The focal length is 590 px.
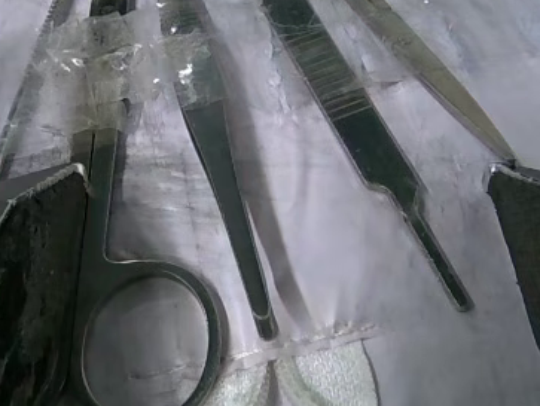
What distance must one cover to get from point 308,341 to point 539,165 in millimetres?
51

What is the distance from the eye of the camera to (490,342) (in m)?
0.09

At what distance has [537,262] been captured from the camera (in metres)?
0.09

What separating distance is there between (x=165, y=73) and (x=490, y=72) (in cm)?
6.3

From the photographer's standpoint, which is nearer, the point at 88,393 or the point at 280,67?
the point at 88,393

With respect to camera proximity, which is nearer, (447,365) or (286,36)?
(447,365)

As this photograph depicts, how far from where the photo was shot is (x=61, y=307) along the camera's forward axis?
0.278 ft

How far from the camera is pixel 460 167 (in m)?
0.10

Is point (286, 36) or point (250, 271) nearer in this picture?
point (250, 271)

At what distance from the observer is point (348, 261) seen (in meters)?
0.10

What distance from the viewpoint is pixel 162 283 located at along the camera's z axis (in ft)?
0.30

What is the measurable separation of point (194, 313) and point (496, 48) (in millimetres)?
78

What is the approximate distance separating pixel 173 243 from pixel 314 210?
0.078ft

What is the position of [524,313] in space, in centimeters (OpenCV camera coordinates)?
(3.8, 1.6, 9.1)

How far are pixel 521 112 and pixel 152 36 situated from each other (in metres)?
0.07

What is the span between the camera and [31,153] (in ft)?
0.33

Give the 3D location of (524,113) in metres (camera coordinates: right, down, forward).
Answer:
(0.046, -0.016, 0.109)

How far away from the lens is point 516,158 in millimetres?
104

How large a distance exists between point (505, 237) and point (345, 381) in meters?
0.04

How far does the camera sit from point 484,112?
10.9cm

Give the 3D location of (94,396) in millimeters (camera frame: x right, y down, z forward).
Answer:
(-25, 27, 83)
